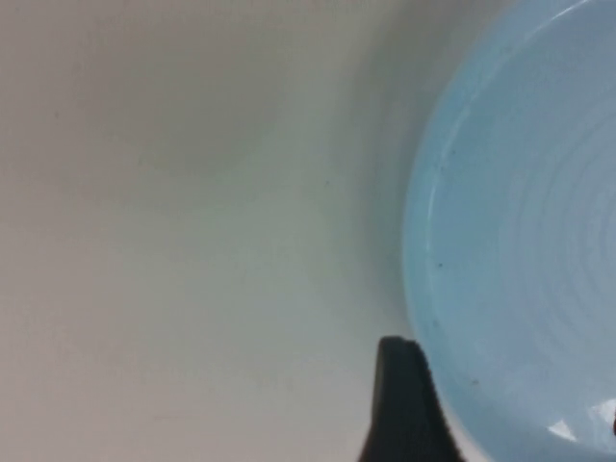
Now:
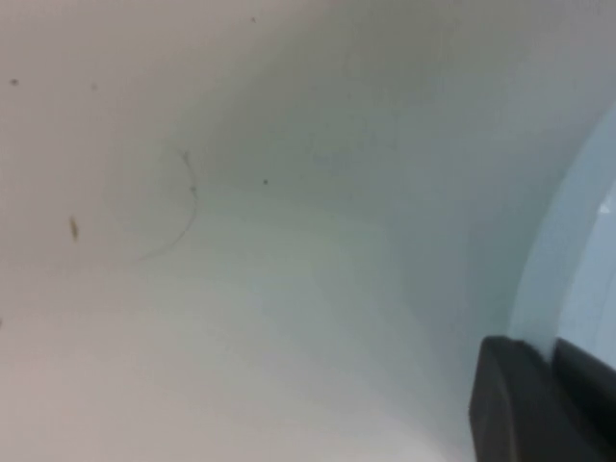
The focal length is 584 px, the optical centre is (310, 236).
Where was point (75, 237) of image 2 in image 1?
out of view
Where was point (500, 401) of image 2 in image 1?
on the gripper
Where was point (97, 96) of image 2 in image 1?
out of view
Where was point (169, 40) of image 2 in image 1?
out of view
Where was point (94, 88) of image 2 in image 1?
out of view
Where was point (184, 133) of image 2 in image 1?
out of view
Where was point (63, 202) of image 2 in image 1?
out of view
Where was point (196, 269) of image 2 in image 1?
out of view
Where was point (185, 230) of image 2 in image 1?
out of view
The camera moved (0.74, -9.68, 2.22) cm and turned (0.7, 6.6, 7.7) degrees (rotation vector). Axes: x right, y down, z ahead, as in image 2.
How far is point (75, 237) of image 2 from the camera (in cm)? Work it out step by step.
Same point in image 1: out of view, so can't triangulate
Depth ≈ 17.5 cm
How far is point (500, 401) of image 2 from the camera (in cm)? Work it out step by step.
Same point in image 1: it moves with the camera, so can't triangulate
Depth ≈ 9.9 cm
